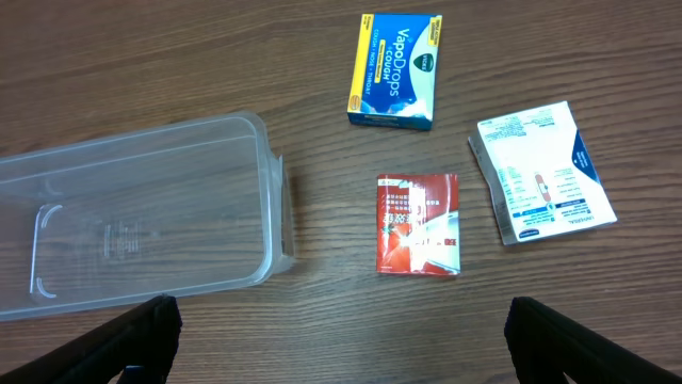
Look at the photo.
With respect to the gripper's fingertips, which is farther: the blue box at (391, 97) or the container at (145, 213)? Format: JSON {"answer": "container"}
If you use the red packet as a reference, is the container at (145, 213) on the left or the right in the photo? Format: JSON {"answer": "left"}
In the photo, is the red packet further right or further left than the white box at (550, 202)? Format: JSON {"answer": "left"}
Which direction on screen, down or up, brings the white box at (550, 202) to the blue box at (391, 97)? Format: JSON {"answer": "up"}
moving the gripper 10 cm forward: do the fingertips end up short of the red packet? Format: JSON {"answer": true}
